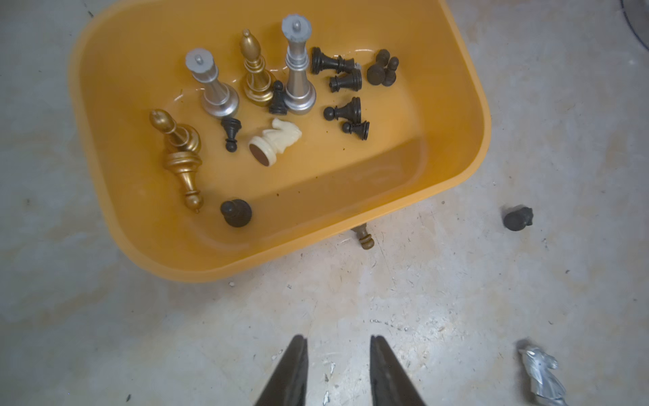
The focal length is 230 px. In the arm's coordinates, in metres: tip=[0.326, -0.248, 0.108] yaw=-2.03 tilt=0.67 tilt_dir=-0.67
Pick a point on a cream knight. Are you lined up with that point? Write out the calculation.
Cream knight: at (275, 140)
Spot straight below the gripper: (312, 299)
Gap right in the picture ≈ -0.031 m
Gap up in the picture ≈ 0.117 m
Picture right, in the arm's axes = (cos(yaw), sin(yaw)) = (cos(-2.03), sin(-2.03)) = (-0.443, -0.896)
Picture up, in the arm's axes = (-sin(yaw), cos(yaw)) = (0.896, -0.443)
Move = gap right · picture right + gap up · picture up = -0.031 · (-0.443, -0.896) + 0.117 · (0.896, -0.443) = (0.119, -0.024) m
Target = tip + move = (0.326, -0.248) + (0.119, -0.024) = (0.445, -0.272) m
Distance to move = √(0.119² + (-0.024)²) = 0.121 m
Lined up (within 0.02 m)? 0.121 ≥ 0.02, so no
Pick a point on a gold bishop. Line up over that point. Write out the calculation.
Gold bishop: at (255, 67)
Spot straight below the gripper: (312, 299)
Gap right in the picture ≈ -0.047 m
Gap up in the picture ≈ 0.162 m
Picture right, in the arm's axes = (cos(yaw), sin(yaw)) = (cos(-2.03), sin(-2.03)) = (-0.443, -0.896)
Picture up, in the arm's axes = (-sin(yaw), cos(yaw)) = (0.896, -0.443)
Move = gap right · picture right + gap up · picture up = -0.047 · (-0.443, -0.896) + 0.162 · (0.896, -0.443) = (0.166, -0.030) m
Target = tip + move = (0.326, -0.248) + (0.166, -0.030) = (0.492, -0.278) m
Distance to move = √(0.166² + (-0.030)²) = 0.169 m
Lined up before the move (within 0.02 m)? 0.169 ≥ 0.02, so no
